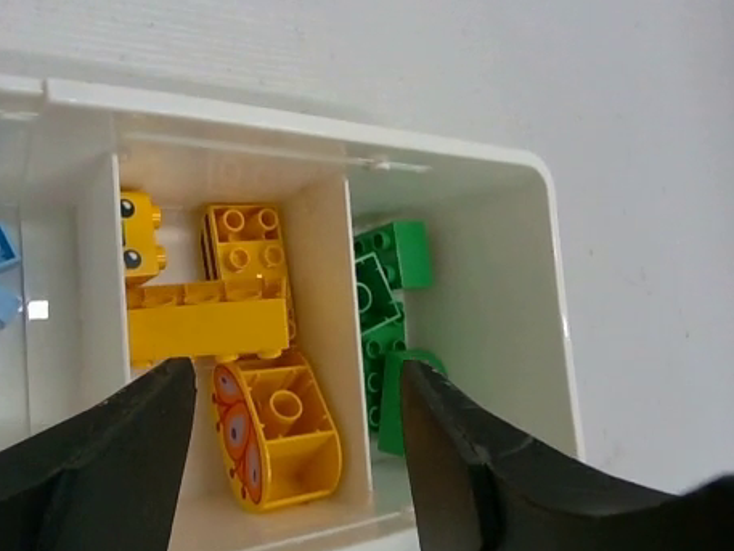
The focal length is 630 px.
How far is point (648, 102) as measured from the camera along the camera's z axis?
1.670 ft

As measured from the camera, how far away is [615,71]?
489 mm

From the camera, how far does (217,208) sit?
258 mm

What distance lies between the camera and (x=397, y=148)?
0.228 metres

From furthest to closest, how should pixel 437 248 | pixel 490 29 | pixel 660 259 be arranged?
pixel 660 259
pixel 490 29
pixel 437 248

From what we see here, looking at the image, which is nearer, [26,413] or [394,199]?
[26,413]

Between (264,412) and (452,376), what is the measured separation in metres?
0.110

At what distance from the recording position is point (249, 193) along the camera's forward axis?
25.3cm

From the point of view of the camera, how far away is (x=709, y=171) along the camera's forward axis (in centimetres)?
54.9

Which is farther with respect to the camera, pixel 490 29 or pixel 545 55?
pixel 545 55

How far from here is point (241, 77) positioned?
0.992 feet

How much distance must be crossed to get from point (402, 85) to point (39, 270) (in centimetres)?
22.0

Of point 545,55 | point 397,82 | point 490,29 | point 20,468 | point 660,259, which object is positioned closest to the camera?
point 20,468

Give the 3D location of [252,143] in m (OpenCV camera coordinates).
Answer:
(-0.037, -0.043, 0.205)

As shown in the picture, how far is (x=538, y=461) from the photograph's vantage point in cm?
8.5

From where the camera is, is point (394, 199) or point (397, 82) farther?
point (397, 82)

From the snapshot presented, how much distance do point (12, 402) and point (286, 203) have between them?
13.3 cm

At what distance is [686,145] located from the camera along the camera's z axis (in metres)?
0.533

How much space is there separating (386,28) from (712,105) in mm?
357

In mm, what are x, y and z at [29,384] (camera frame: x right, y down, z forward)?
(-126, 41, 225)

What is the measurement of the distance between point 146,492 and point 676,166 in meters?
0.518

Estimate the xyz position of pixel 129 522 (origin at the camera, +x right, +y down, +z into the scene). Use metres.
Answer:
(-0.039, 0.040, 0.098)

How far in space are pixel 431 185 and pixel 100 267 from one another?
13.9 centimetres
